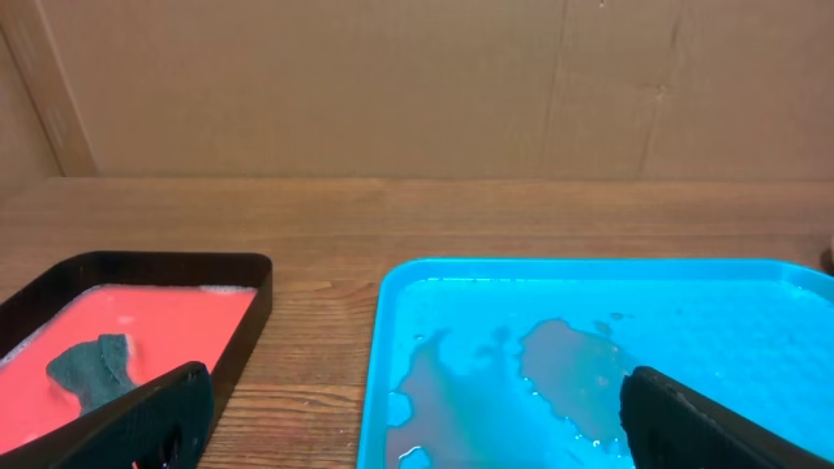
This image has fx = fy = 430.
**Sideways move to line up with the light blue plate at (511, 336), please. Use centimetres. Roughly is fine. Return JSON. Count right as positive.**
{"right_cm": 7}

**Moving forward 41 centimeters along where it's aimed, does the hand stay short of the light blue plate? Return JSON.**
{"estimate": false}

